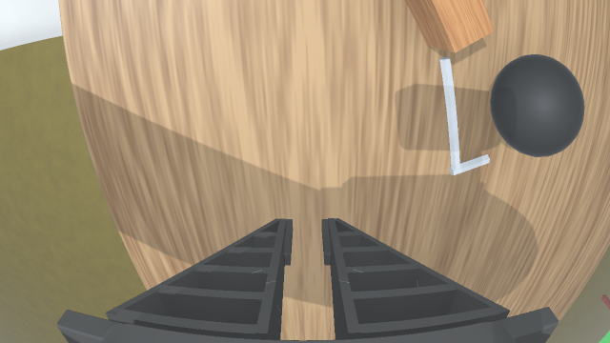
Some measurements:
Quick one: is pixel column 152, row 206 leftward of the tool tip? Yes.
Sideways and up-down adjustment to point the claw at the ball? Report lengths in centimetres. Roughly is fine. 13 cm right, 4 cm up.
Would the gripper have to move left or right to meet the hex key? Right.
